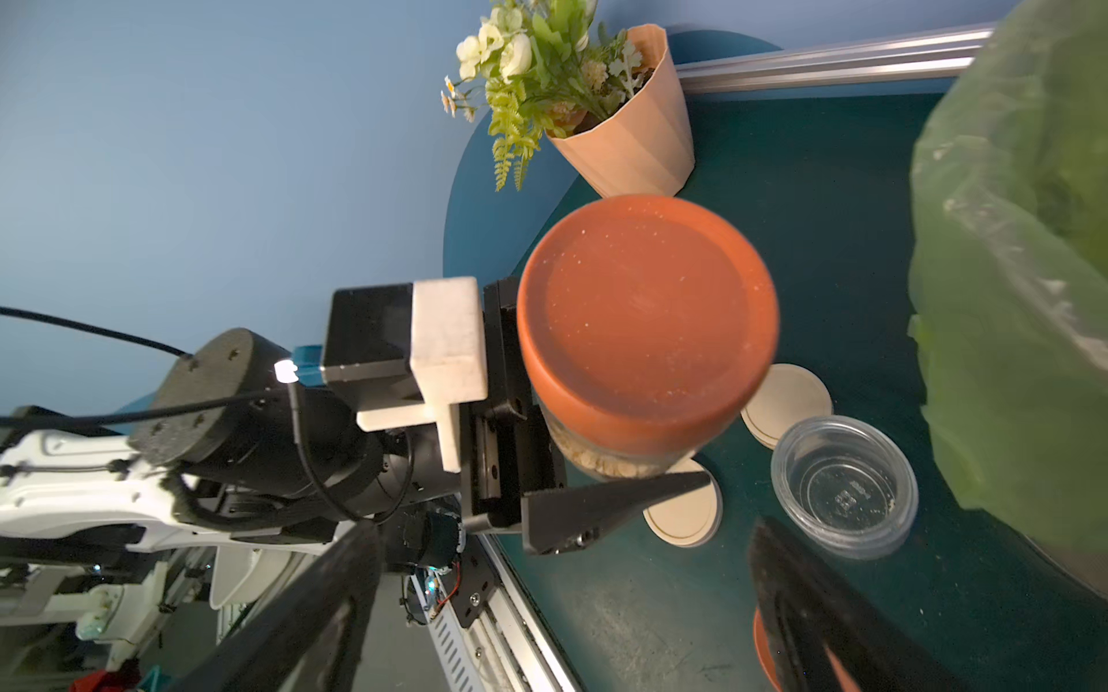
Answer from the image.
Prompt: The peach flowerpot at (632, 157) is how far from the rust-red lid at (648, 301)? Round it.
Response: 48 centimetres

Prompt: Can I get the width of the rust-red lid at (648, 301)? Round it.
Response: 6 centimetres

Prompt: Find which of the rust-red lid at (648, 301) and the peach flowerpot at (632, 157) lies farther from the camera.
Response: the peach flowerpot

